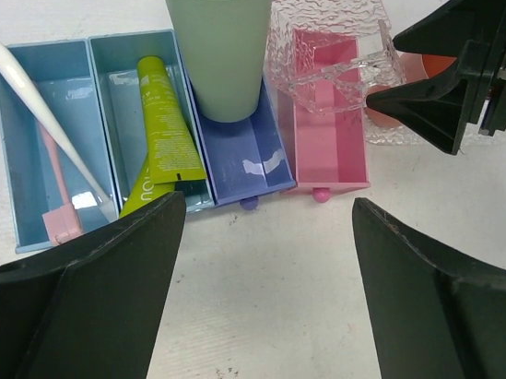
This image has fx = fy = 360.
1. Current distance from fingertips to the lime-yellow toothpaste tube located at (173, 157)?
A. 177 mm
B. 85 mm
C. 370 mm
A
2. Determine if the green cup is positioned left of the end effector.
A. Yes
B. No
A
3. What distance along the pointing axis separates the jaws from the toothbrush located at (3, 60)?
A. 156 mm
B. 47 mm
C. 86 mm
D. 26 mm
A
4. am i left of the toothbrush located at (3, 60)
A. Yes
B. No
B
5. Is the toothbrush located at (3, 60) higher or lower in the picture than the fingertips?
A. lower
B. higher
B
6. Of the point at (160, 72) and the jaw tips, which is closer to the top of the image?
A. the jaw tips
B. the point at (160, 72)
B
